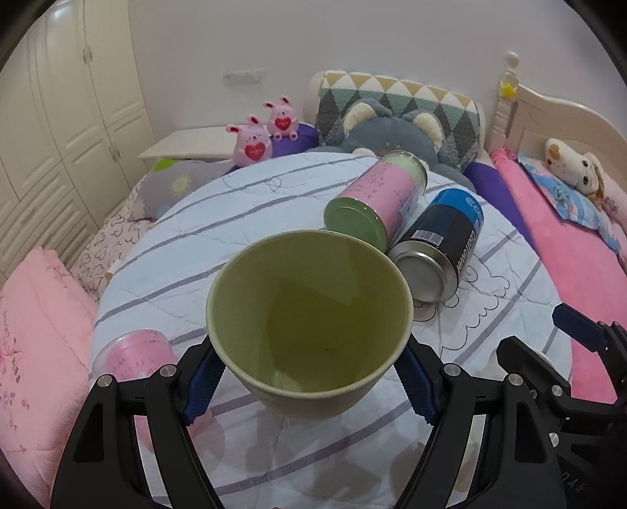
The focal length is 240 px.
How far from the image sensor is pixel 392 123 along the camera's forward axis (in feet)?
2.272

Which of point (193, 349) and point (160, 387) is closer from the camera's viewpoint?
point (160, 387)

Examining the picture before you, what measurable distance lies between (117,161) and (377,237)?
1.889 metres

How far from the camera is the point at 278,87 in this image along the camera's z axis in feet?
3.300

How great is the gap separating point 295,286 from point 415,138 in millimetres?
783

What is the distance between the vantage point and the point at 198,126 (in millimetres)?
1324

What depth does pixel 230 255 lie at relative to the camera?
0.237 meters

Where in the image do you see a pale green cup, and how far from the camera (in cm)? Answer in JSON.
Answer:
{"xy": [310, 325], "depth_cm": 14.4}

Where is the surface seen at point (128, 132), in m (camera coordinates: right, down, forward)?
(-1.321, -0.913, 1.228)

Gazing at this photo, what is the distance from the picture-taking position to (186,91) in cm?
113.0

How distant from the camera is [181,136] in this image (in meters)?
1.255

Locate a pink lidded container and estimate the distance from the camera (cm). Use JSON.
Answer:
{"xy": [133, 352], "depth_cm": 11.2}

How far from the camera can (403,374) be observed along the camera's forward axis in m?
0.090

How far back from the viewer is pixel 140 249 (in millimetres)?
250

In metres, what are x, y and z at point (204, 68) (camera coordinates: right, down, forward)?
(-0.603, -1.099, 0.990)

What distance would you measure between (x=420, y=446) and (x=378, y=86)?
1044mm

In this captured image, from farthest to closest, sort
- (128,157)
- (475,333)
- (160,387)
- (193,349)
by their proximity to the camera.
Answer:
(128,157), (475,333), (193,349), (160,387)

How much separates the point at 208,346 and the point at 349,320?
0.077 m

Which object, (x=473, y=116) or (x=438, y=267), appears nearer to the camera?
(x=438, y=267)
